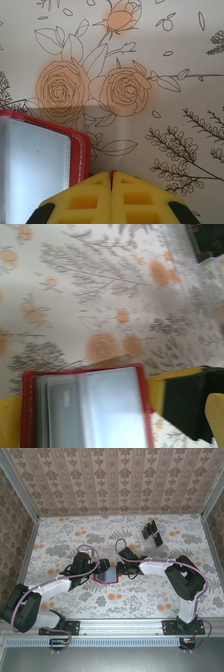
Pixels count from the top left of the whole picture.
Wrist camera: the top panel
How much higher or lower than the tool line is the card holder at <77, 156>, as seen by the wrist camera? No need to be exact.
up by 1 centimeter

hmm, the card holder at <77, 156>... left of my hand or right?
left

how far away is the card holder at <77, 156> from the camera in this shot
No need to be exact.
approx. 9 centimeters

